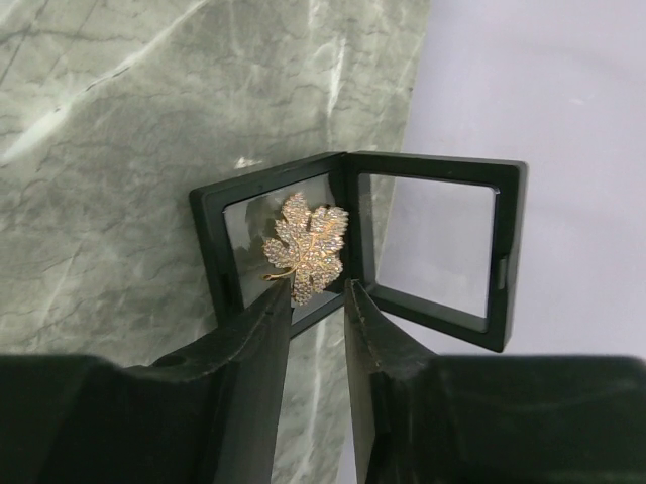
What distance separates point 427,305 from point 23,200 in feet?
0.47

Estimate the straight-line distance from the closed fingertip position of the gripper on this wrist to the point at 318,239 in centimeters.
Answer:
2.1

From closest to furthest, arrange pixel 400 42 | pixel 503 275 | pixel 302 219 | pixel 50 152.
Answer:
pixel 50 152, pixel 503 275, pixel 302 219, pixel 400 42

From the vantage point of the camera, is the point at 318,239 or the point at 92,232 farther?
the point at 318,239

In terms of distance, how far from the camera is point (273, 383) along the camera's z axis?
106 millimetres

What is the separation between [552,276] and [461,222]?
5.7 cm

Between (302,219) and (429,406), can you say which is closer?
(429,406)

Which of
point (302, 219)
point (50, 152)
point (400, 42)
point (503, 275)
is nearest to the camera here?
point (50, 152)

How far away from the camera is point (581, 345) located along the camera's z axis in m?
0.20

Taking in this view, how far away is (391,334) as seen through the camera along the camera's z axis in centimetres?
9.1

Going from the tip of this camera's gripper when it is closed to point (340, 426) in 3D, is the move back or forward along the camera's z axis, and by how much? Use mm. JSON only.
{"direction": "forward", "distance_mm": 73}

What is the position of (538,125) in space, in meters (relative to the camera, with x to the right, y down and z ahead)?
(0.112, -0.061, 0.211)

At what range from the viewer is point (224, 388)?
0.06 metres

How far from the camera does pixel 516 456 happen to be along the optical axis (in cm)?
2.9

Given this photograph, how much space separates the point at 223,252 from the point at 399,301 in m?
0.08

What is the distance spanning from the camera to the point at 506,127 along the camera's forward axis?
0.22m

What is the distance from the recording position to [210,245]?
12.9 cm

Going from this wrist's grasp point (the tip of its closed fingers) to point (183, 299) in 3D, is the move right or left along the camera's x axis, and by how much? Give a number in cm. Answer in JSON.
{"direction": "left", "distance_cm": 4.5}

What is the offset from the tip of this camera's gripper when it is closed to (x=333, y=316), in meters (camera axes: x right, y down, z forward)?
(0.007, 0.019, 0.048)

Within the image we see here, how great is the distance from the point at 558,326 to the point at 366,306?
14.1 centimetres

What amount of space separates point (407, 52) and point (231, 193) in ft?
0.41

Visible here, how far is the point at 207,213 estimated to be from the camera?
12.6 centimetres

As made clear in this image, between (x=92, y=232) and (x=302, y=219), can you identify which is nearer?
(x=92, y=232)

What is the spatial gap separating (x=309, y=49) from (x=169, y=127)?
0.07 meters

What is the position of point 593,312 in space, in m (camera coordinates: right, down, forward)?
(0.129, 0.035, 0.193)

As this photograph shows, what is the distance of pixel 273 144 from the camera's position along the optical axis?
0.15 meters

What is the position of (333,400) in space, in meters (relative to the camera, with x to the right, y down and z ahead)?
(0.002, 0.086, 0.212)
